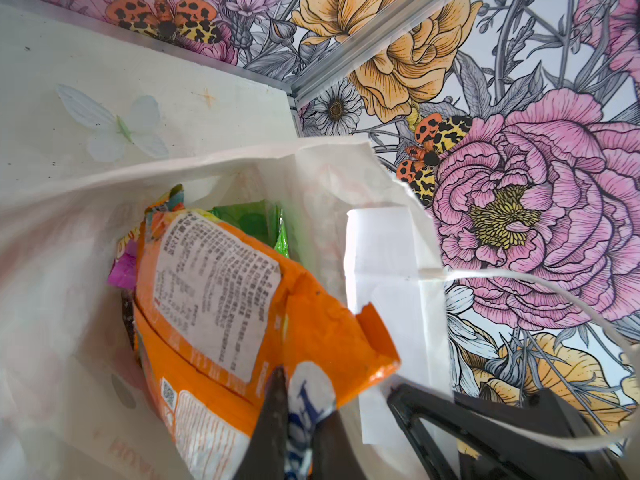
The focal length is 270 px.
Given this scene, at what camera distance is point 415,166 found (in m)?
0.533

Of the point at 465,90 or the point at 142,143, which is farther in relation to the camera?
the point at 465,90

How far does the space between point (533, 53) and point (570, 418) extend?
461 millimetres

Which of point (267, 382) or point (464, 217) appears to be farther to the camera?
point (464, 217)

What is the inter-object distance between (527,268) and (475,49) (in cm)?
33.9

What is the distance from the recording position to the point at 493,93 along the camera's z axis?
0.443 m

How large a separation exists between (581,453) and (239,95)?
20.90 inches

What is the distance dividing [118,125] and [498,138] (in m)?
0.548

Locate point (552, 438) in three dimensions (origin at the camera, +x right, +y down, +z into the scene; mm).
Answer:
(105, 84, 134)

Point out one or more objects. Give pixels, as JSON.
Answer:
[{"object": "purple packet", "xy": [122, 275]}, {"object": "green packet", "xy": [254, 219]}]

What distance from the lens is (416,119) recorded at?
51.3 centimetres

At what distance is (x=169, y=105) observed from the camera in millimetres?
356

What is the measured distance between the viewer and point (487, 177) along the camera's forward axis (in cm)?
47.1

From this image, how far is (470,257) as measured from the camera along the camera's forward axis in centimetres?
51.0

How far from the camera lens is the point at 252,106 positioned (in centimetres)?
47.9

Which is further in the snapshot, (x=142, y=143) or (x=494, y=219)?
(x=494, y=219)

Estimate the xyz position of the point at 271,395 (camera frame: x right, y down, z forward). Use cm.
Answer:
(-1.5, 4.3, 8.0)

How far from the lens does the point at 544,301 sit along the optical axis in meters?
0.463
